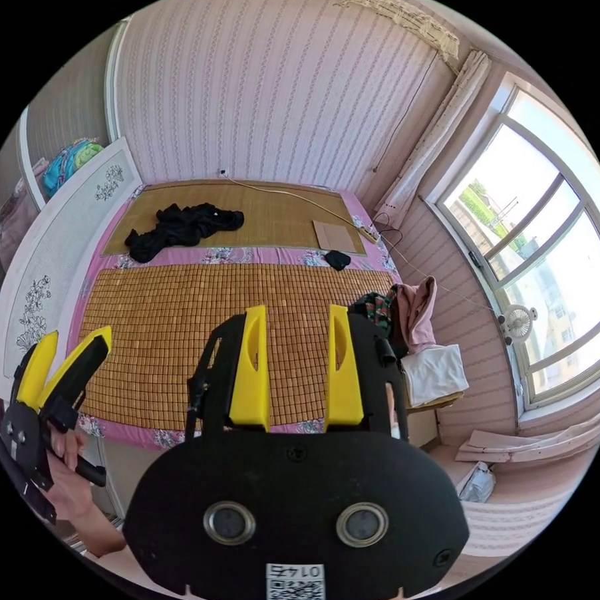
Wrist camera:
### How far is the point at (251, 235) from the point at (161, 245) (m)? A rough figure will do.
0.57

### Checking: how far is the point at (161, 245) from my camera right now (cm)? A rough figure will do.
91

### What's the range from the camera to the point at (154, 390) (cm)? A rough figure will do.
60

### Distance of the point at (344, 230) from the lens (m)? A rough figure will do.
1.40

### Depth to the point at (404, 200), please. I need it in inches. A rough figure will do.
63

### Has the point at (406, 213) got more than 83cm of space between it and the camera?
yes

